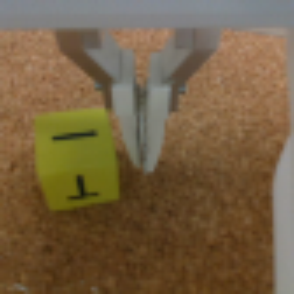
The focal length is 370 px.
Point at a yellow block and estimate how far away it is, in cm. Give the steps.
Location: (78, 155)
Edges: (36, 159), (117, 159)
Apparent size = 117 − 36 = 81 px
True size ≈ 3.4 cm
Depth = focal length × true size / apparent size = 370 × 3.4 / 81 = 15.5 cm
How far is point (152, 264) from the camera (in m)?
0.163
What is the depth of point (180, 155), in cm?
19.8
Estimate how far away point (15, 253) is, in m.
0.165
